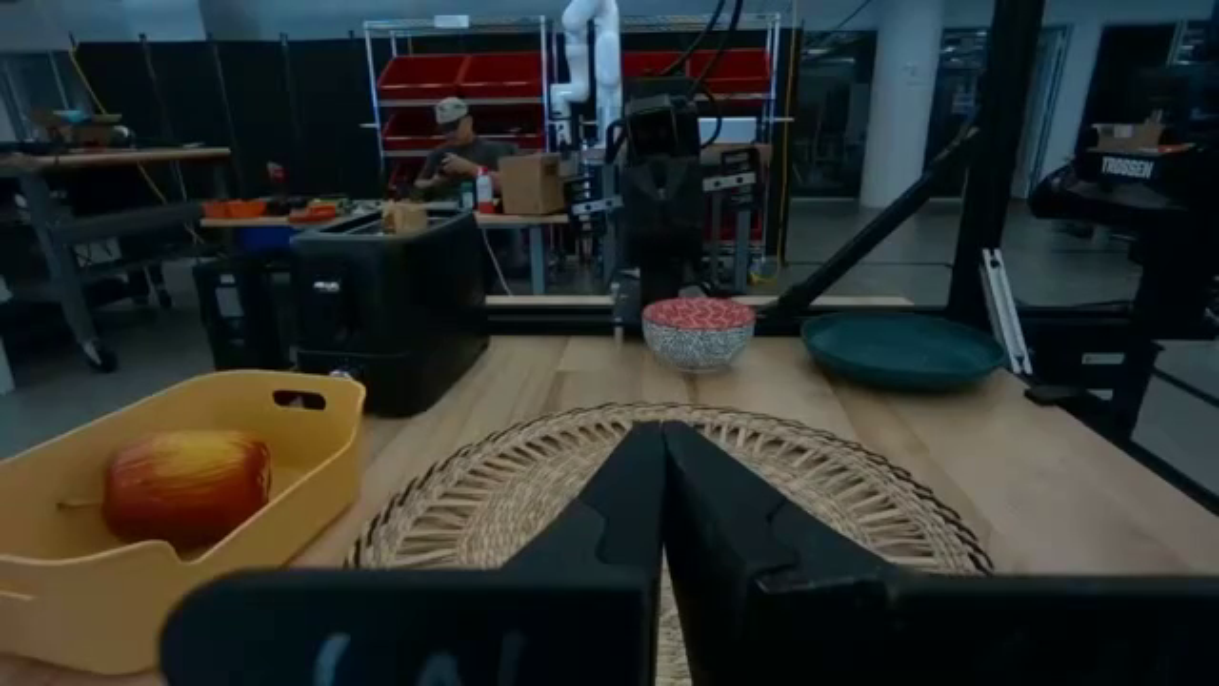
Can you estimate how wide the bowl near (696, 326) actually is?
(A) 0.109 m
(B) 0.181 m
A

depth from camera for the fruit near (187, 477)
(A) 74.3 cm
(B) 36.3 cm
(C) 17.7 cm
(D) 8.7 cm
B

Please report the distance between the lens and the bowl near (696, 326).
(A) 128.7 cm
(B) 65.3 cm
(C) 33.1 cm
B

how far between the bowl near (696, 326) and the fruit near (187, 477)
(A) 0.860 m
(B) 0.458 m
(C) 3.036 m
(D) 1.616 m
B

